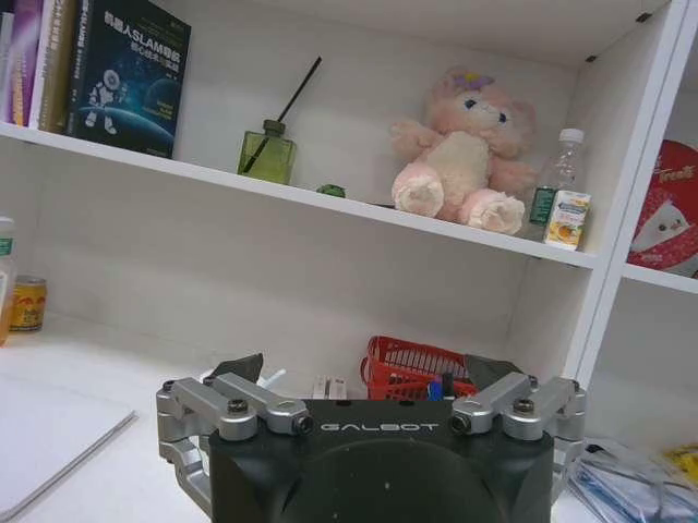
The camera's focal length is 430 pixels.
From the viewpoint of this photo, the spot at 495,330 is 80.7 cm away.
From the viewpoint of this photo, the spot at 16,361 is 63.3 cm away.
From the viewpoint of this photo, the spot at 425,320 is 81.4 cm away.
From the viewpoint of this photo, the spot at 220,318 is 84.1 cm away.
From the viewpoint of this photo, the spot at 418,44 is 76.2 cm away.
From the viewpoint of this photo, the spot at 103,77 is 65.4 cm away.
